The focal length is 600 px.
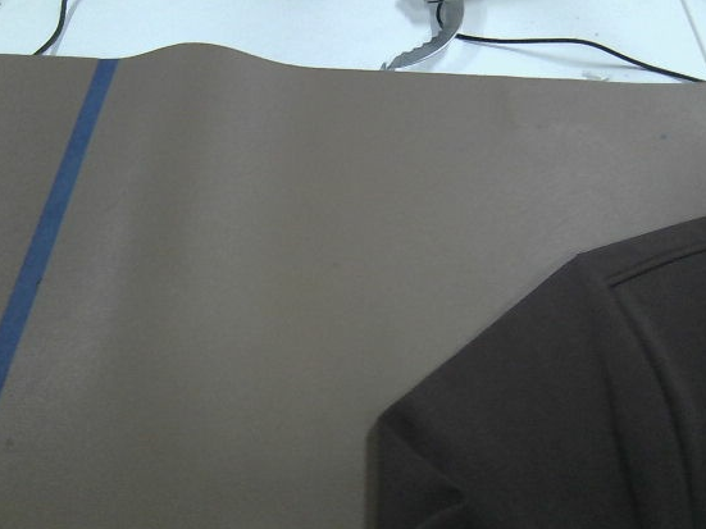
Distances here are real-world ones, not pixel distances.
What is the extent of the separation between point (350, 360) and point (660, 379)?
0.118 metres

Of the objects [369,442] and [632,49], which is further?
[632,49]

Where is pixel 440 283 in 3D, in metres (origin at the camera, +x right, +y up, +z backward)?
(0.036, -0.008, -0.243)

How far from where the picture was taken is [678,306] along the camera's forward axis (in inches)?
9.45

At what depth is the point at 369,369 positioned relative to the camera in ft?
0.732

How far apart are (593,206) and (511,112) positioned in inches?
2.54

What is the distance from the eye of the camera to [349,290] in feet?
0.789

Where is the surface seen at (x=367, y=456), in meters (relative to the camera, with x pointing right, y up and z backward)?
(0.005, -0.067, -0.207)

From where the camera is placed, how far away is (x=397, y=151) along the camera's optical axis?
0.916 feet

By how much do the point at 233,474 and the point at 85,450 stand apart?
52 mm

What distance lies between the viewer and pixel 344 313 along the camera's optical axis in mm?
235

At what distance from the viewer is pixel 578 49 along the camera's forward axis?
0.479m

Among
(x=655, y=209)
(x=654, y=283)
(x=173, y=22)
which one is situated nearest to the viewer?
(x=654, y=283)

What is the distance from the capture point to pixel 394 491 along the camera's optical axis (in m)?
0.200

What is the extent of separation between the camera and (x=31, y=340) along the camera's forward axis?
0.226 meters

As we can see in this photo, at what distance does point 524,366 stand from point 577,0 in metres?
0.412

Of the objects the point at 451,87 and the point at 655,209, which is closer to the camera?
the point at 655,209

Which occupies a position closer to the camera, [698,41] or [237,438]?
[237,438]

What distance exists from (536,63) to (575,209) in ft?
0.814

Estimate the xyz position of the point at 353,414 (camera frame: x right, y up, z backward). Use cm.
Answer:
(0.0, -5.4, -21.4)

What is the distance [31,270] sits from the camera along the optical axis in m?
0.241

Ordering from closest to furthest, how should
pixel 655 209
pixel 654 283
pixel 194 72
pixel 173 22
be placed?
pixel 654 283
pixel 655 209
pixel 194 72
pixel 173 22

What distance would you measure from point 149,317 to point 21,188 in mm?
90
